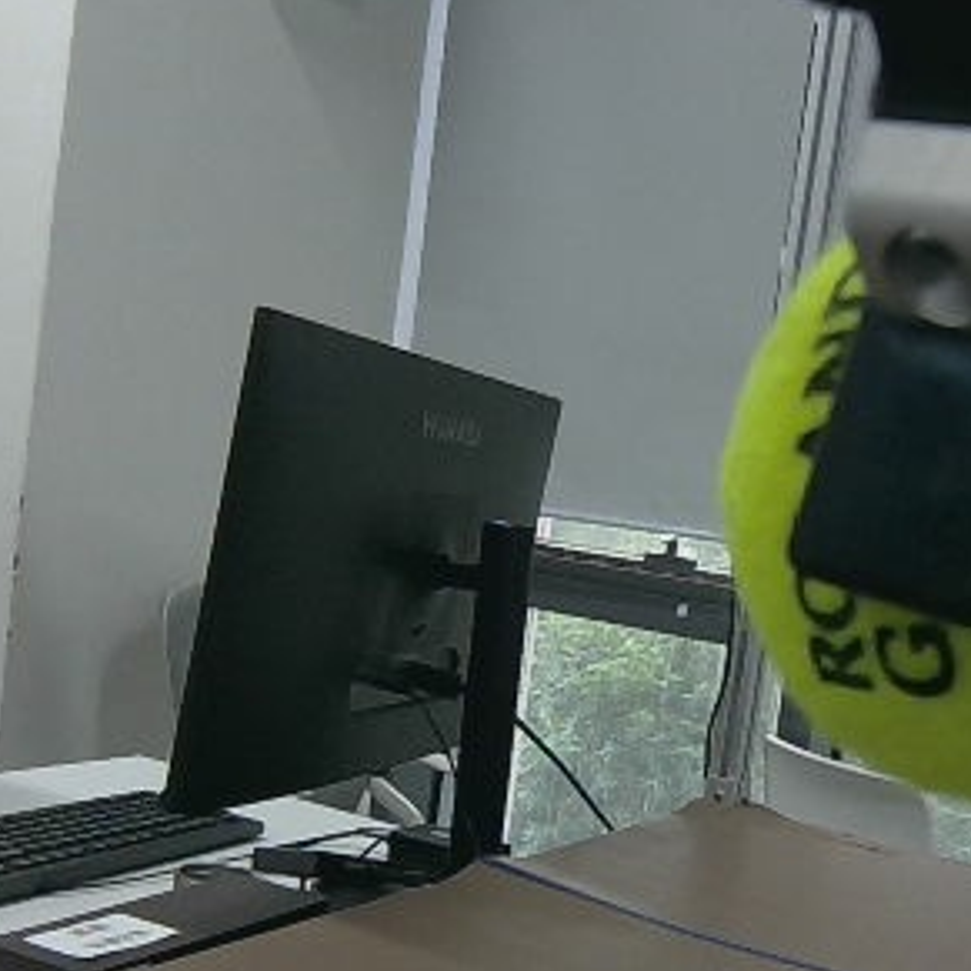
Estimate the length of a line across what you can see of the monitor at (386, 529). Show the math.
Physical span: about 31.3 cm
Edges: (340, 779), (419, 356)
Span in pixels = sqrt((419 - 340)^2 + (779 - 356)^2) = 430 px
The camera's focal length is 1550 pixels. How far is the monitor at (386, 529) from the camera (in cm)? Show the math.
Distance = focal length * physical span / span in pixels = 1550 * 31.3 / 430 = 112.8 cm
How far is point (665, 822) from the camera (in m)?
1.274
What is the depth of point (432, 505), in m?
1.183
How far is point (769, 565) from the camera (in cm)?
14.9
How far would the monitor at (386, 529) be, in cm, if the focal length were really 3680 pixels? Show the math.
Distance = focal length * physical span / span in pixels = 3680 * 31.3 / 430 = 267.9 cm
